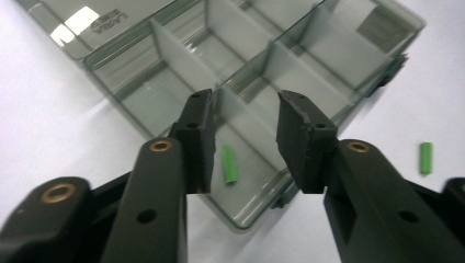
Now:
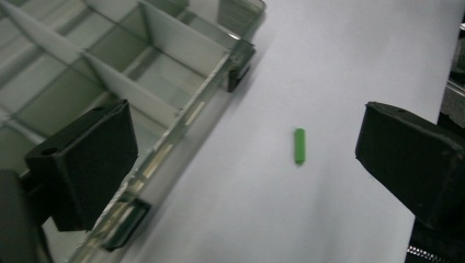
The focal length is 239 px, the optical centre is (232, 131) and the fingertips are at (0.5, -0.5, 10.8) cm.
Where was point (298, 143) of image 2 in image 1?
[424, 156]
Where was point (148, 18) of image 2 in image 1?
[313, 19]
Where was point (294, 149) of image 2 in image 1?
[419, 160]
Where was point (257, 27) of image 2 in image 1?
[411, 42]
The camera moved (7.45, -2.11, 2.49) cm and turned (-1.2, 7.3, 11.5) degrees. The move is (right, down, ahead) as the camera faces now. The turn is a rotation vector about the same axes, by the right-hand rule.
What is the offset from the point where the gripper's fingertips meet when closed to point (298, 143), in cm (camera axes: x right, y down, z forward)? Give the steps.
Same point in image 1: (424, 156)
Lens distortion: small
Without the rotation = (424, 156) rotated by (1.2, -7.3, -11.5) degrees = (379, 117)
Parallax in x = 379 - 298 = 81 px
Pixels from centre = 379 - 232 = 147 px
Depth = (focal length × move right - pixels from centre × move ahead) / parallax = (239 × 7.45 - 147 × 2.49) / 81 = (1780.55 - 366.03) / 81 = 1414.52 / 81 = 17.5 cm
Right of the camera = (x - centre x) × depth / focal length = (298 - 232) × 17.5 / 239 = 4.8 cm
Down from the camera = (y - centre y) × depth / focal length = (143 - 131) × 17.5 / 239 = 0.9 cm
From the fingertips = (right, down, depth) - fingertips = (4.8, 0.9, 17.5) - (0.5, -0.5, 10.8) = (4.3, 1.4, 6.7) cm
Between the fingers? no
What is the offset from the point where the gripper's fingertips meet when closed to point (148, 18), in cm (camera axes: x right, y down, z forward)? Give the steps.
Same point in image 1: (313, 19)
Lens distortion: small
Without the rotation = (313, 19) rotated by (1.2, -7.3, -11.5) degrees = (257, 5)
Parallax in x = 257 - 148 = 109 px
Pixels from centre = 257 - 232 = 25 px
Depth = (focal length × move right - pixels from centre × move ahead) / parallax = (239 × 7.45 - 25 × 2.49) / 109 = (1780.55 - 62.25) / 109 = 1718.3 / 109 = 15.8 cm
Right of the camera = (x - centre x) × depth / focal length = (148 - 232) × 15.8 / 239 = -5.6 cm
Down from the camera = (y - centre y) × depth / focal length = (18 - 131) × 15.8 / 239 = -7.5 cm
From the fingertips = (right, down, depth) - fingertips = (-5.6, -7.5, 15.8) - (0.5, -0.5, 10.8) = (-6.1, -7.0, 5.0) cm
Between the fingers? no
